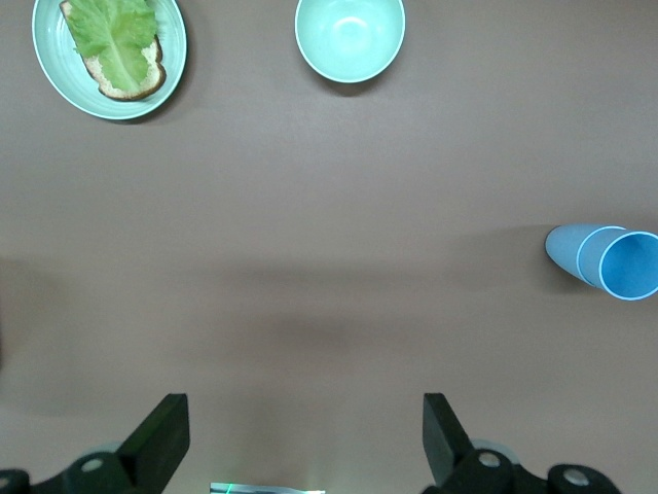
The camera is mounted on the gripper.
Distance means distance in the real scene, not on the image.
**Question:** What distance is there between point column 226, row 365 and point column 26, row 206? Use a full sentence.
**Answer:** A string stretched from point column 226, row 365 to point column 26, row 206 would measure 0.380 meters.

**Question:** Determine whether point column 226, row 365 is located at a distance greater than 0.3 meters from the camera. Write 1 for yes and 0 for no.
**Answer:** 1

**Question:** Roughly how far is point column 71, row 407 from point column 395, row 266 in the actual scene? Use a full sentence.
**Answer:** Measured point to point, point column 71, row 407 and point column 395, row 266 are 0.573 meters apart.

**Question:** Measure the straight-line distance from point column 586, row 348 to point column 257, row 305. Use a full sentence.
**Answer:** The distance of point column 586, row 348 from point column 257, row 305 is about 0.515 meters.

